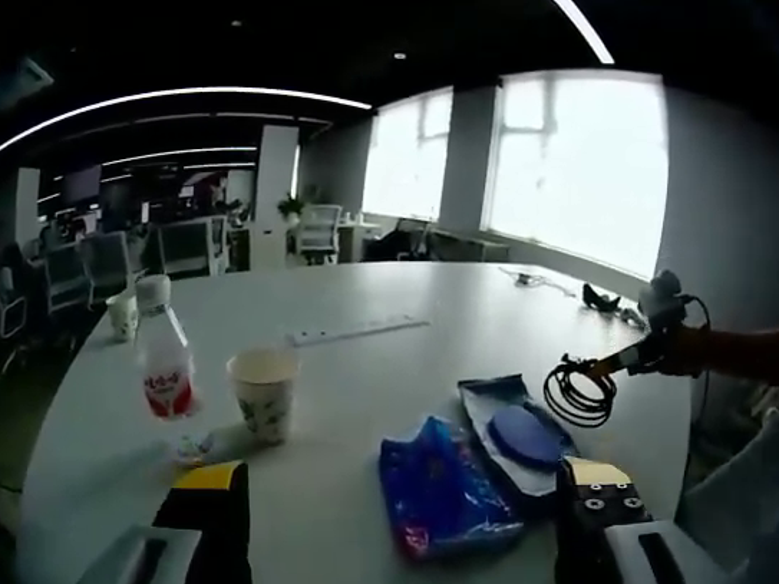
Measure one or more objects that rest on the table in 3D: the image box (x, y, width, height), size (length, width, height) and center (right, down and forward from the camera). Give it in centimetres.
- blue plastic package: [379, 416, 145, 144]; [12.7, 9.9, 3.9]; [4.7, 16.1, 21.0] cm

